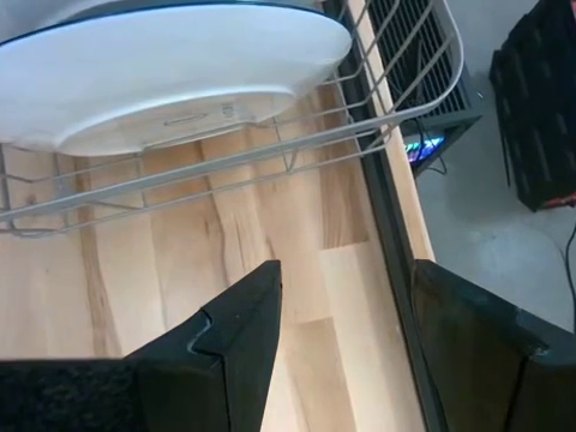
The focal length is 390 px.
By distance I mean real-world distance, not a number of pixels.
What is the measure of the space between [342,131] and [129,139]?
0.13 meters

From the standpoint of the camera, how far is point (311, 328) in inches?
12.28

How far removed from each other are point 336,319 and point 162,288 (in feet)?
0.46

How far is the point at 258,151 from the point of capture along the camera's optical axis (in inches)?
8.12

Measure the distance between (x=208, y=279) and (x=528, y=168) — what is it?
42.86 inches

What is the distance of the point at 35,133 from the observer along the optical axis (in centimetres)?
20.0

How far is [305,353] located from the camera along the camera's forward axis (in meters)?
0.31

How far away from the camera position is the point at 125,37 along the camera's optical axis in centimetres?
14.4

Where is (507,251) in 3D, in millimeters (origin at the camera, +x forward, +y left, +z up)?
(1127, -662, -107)

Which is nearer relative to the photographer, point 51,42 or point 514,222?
point 51,42

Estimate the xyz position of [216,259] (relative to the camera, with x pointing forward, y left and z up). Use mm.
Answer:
(325, 57, -35)

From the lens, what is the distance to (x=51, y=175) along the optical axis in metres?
0.34

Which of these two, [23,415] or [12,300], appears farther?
[12,300]

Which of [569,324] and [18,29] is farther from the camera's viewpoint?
[569,324]

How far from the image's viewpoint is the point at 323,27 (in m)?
0.18

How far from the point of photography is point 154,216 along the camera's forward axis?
1.092 feet

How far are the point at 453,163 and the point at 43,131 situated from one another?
1.18 meters
